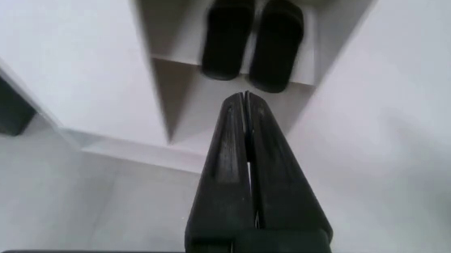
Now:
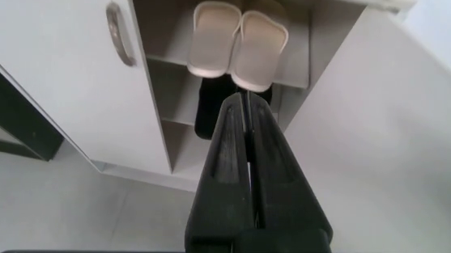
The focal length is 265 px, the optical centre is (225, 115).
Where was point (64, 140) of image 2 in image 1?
[36, 114]
